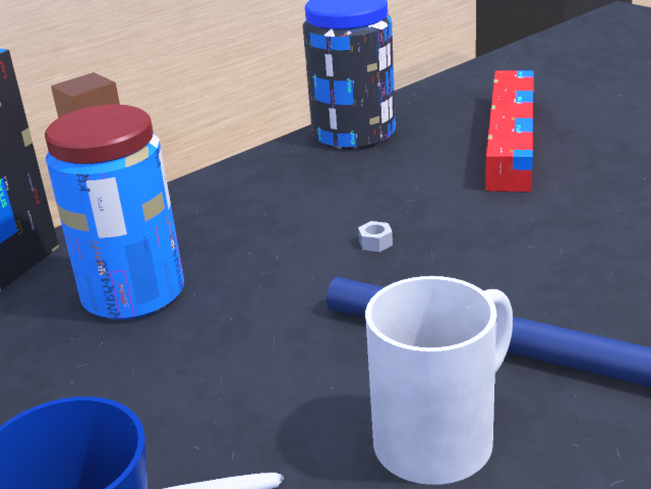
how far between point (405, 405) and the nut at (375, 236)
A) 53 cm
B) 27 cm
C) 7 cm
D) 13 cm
B
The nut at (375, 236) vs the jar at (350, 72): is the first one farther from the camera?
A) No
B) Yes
A
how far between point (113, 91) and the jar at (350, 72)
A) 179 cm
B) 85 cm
A
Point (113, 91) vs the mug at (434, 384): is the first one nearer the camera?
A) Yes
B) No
B
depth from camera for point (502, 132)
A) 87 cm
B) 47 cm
A
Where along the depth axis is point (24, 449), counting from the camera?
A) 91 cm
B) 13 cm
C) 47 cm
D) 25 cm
C
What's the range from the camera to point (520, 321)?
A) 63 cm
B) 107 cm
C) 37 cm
A
